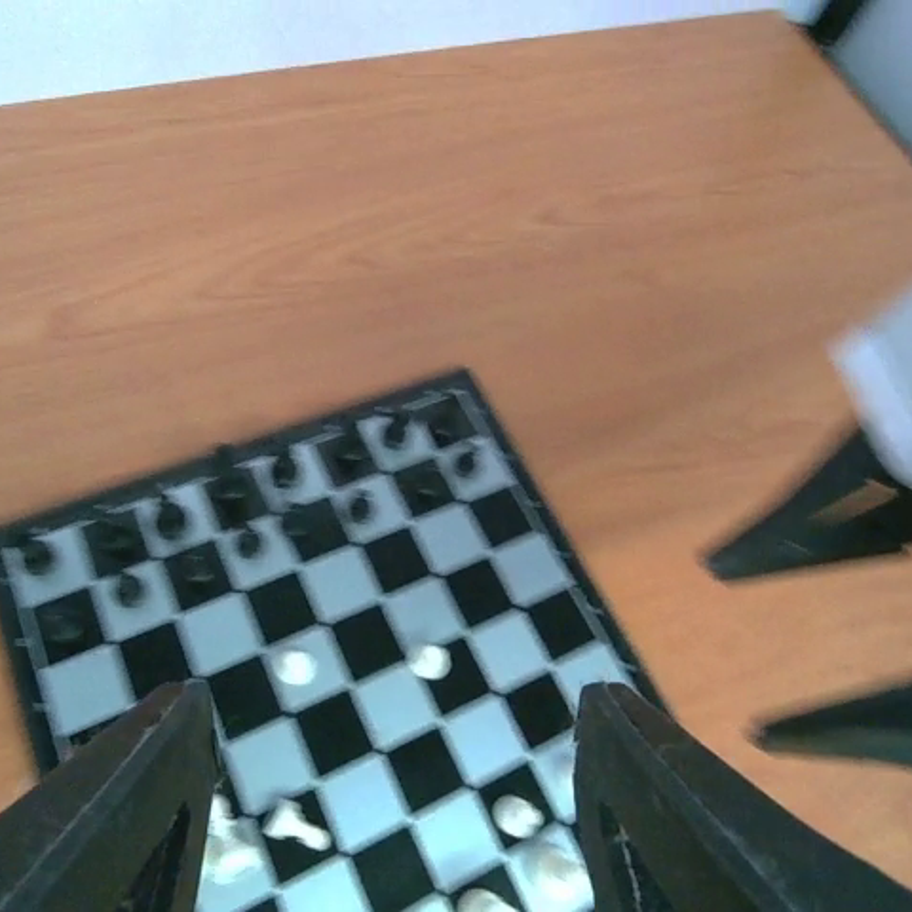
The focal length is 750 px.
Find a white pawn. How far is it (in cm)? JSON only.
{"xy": [517, 816], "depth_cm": 33.0}
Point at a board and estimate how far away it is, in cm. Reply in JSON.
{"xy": [382, 531], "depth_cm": 38.9}
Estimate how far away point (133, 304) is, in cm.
45.4
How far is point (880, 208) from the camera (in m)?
0.584
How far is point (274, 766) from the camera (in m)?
0.332
